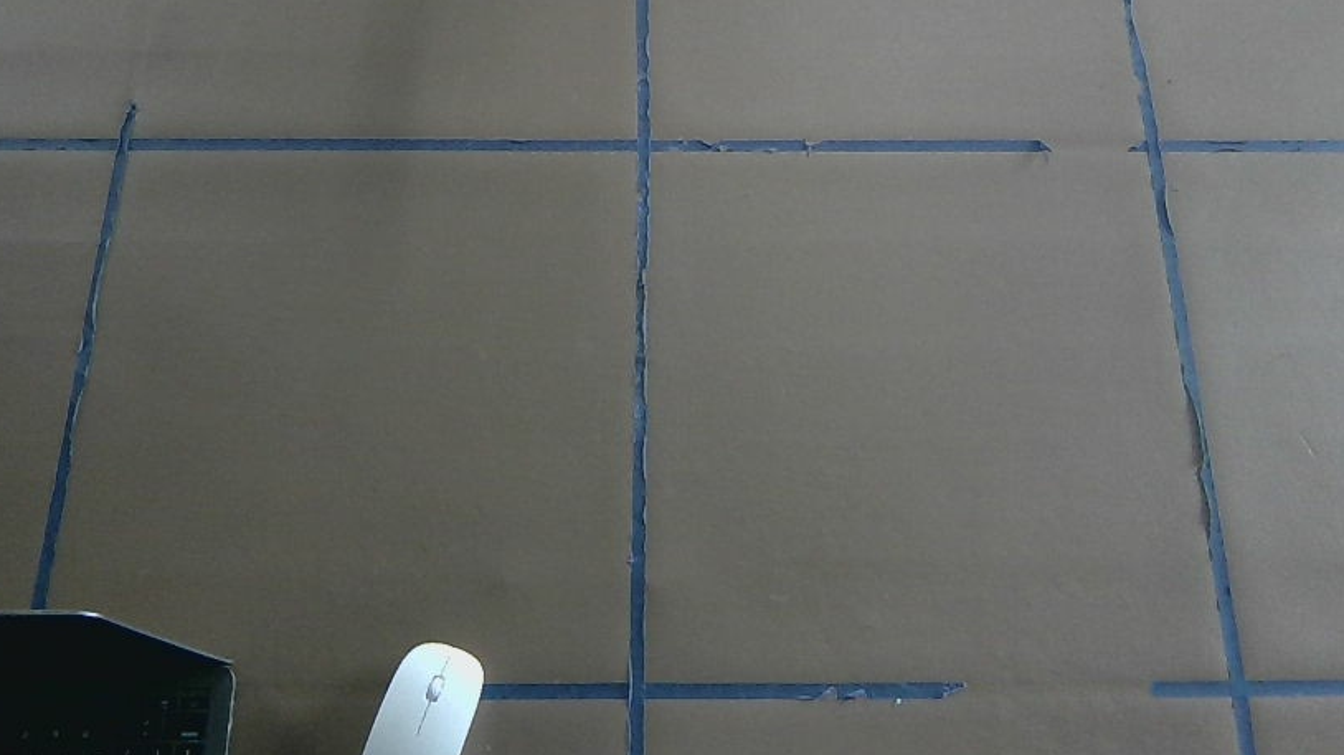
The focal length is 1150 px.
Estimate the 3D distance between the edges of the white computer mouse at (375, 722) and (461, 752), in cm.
5.8
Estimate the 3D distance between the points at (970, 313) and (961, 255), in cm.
4.4
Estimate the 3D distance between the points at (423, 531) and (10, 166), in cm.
43.8
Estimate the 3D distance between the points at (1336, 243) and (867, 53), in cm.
38.1
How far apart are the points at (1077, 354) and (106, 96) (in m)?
0.77
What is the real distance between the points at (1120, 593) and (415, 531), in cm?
48.2
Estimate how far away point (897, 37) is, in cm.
93.3
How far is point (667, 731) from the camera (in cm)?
74.5
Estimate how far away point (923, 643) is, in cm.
76.7
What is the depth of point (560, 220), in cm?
87.2
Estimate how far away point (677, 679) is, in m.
0.76
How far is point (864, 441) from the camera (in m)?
0.82
